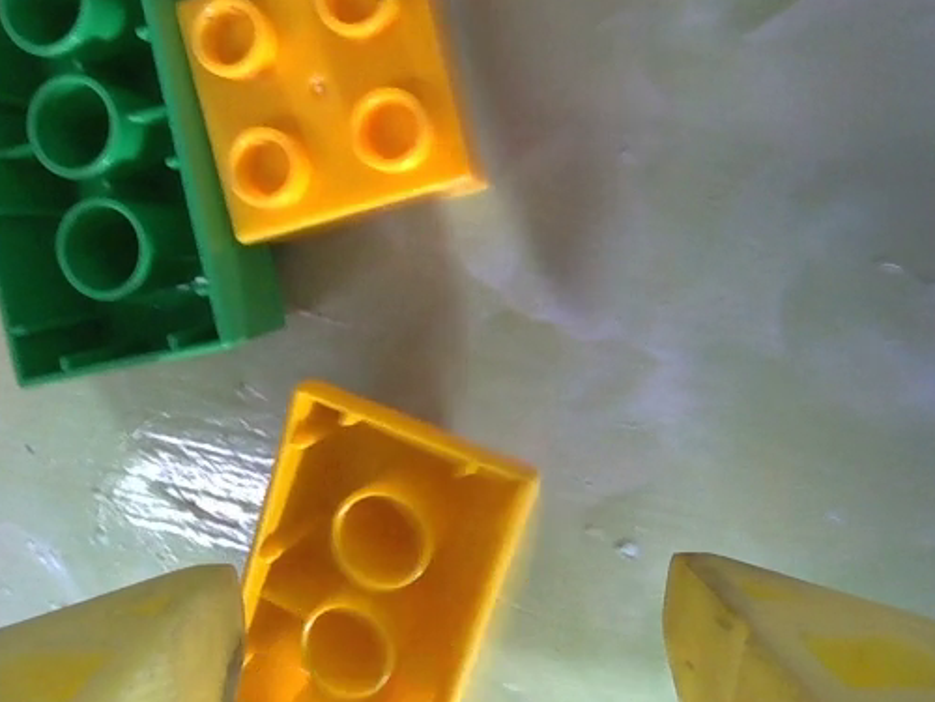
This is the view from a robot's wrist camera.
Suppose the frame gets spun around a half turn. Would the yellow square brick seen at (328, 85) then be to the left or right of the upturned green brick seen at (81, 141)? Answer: left
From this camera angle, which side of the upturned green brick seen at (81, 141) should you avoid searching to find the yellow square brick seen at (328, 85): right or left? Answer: left
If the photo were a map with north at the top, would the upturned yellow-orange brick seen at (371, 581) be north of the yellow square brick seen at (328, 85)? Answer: no
